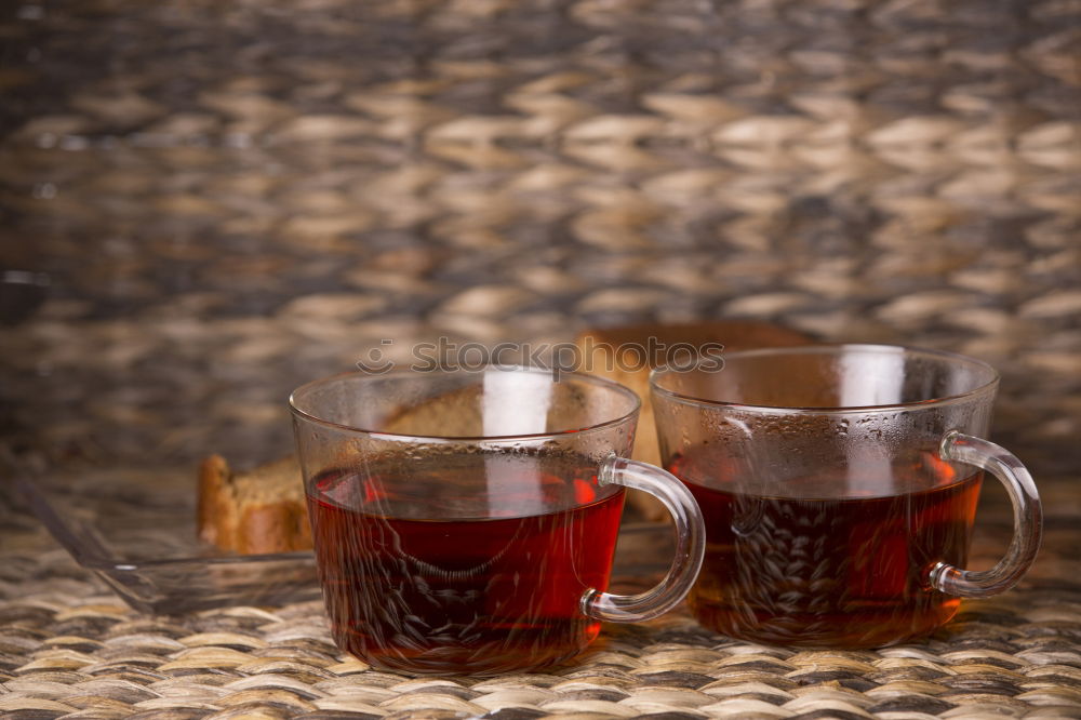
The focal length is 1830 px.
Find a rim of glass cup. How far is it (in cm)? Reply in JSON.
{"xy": [831, 349], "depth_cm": 53.6}
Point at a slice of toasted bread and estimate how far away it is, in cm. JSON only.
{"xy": [253, 507], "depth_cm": 55.2}
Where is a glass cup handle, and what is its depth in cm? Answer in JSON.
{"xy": [1022, 519], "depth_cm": 47.0}
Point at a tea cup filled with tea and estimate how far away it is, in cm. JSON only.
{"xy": [478, 516], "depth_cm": 46.1}
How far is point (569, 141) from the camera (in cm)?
65.3
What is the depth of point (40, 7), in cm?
64.3
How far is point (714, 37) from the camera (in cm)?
64.5
